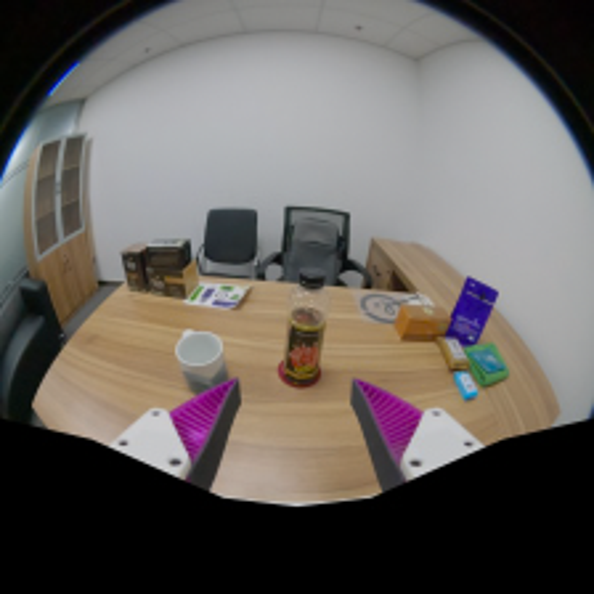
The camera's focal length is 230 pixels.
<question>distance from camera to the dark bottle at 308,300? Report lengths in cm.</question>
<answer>35.8 centimeters</answer>
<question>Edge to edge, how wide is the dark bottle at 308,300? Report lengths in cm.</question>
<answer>5.2 centimeters</answer>
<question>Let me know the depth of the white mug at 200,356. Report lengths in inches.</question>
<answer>16.9 inches</answer>
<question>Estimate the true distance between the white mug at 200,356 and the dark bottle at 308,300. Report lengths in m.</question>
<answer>0.254 meters</answer>
